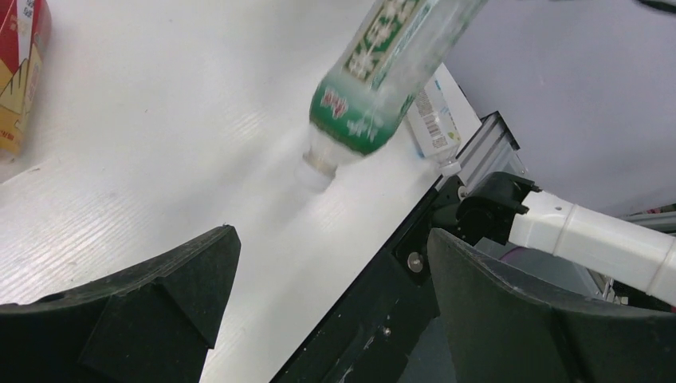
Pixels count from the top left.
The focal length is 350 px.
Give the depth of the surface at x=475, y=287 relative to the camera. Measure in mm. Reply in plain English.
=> The surface at x=475, y=287 appears at a camera distance of 94 millimeters.
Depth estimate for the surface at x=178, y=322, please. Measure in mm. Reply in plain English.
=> The surface at x=178, y=322 has a depth from the camera of 97 millimeters.
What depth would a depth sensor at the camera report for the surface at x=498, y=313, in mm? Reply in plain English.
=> The z-distance from the camera to the surface at x=498, y=313 is 80 millimeters.
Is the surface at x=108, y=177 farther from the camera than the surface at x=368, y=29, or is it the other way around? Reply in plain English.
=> For the surface at x=108, y=177 versus the surface at x=368, y=29, the deeper object is the surface at x=108, y=177.
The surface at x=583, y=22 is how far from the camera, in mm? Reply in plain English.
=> The camera's distance to the surface at x=583, y=22 comes out to 535 millimeters.
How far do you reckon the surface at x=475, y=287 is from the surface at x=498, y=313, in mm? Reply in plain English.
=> The distance from the surface at x=475, y=287 to the surface at x=498, y=313 is 15 millimeters.
